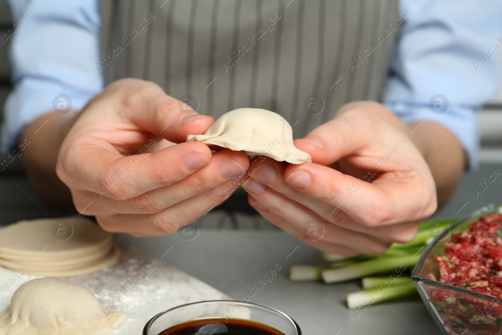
I need the length of the dough at pixel (x=254, y=135).
About 72 millimeters
Planning a pinch grasp on the scallion stalk at pixel (x=368, y=268): how wide is it?
About 10 millimeters
Can you estimate how far the scallion stalk at pixel (x=368, y=268) is from the dough at pixel (x=254, y=135)?
About 145 millimeters
Which lies at the greater depth: the scallion stalk at pixel (x=368, y=268) or the dough at pixel (x=254, y=135)?
The scallion stalk
